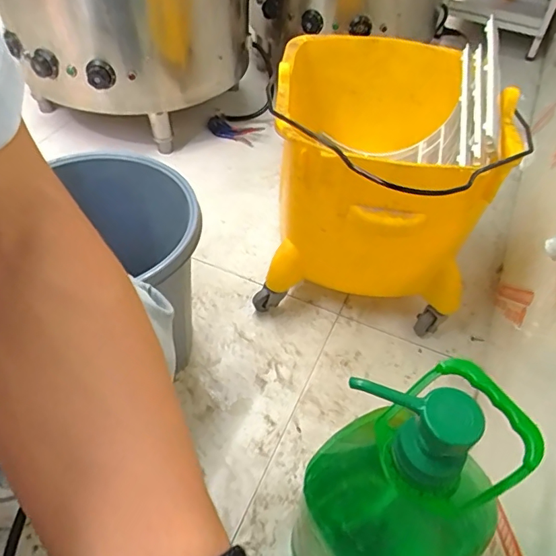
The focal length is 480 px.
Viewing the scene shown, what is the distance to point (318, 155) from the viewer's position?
1.892ft

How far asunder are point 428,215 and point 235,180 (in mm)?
594

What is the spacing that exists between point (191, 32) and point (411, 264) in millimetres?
736

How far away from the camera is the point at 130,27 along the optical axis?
3.162ft

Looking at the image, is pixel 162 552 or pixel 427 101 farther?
pixel 427 101

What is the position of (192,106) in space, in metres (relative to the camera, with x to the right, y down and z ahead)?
(-0.215, -0.429, 1.213)

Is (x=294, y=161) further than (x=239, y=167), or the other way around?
(x=239, y=167)

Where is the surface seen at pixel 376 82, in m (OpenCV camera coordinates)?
(0.194, -0.385, 0.952)

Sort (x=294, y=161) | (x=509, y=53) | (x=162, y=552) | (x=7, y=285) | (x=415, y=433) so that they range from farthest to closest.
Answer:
1. (x=509, y=53)
2. (x=294, y=161)
3. (x=415, y=433)
4. (x=7, y=285)
5. (x=162, y=552)

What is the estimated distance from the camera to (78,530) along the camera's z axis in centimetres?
18.5

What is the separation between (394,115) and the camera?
3.243 ft

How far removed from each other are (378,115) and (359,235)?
0.459 m

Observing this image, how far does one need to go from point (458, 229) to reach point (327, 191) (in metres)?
0.179

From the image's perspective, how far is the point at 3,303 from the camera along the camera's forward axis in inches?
8.29

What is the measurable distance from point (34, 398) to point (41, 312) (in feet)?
0.118

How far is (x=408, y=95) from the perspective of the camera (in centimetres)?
93.5

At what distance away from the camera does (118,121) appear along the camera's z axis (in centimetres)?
109.2

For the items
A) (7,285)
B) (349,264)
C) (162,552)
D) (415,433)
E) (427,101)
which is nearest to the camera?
(162,552)

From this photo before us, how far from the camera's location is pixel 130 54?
0.983m

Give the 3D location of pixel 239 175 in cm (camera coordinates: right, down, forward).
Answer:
(-8.9, -23.7, 111.8)

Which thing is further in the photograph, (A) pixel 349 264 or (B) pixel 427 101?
(B) pixel 427 101

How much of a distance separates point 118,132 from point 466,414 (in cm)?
102.7

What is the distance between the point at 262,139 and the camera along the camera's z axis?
47.39 inches
